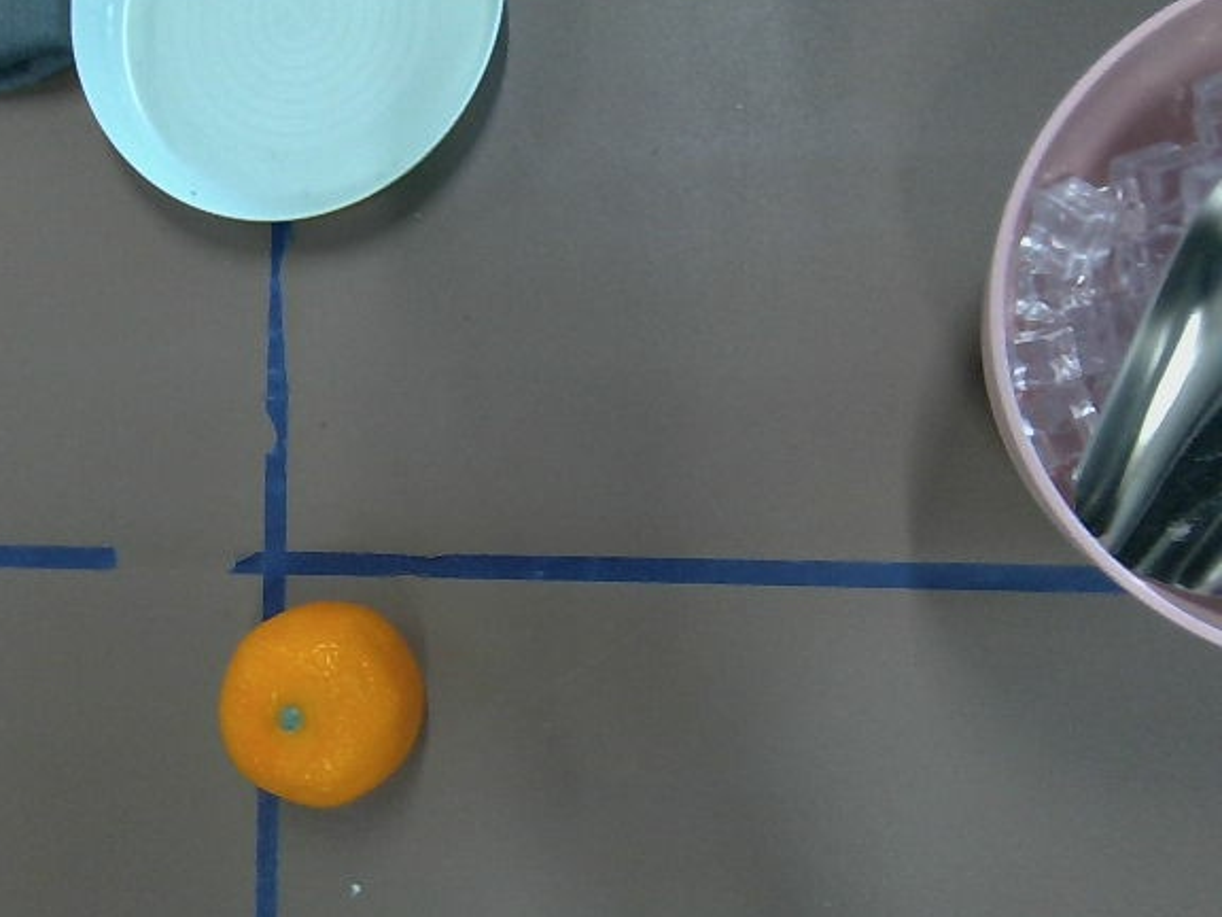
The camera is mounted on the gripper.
The orange is approximately 75 mm in width.
The plate at (262, 94) lies at roughly 415 mm from the camera.
The distance separating the orange at (323, 688) and the plate at (262, 94) is roughly 249 mm.
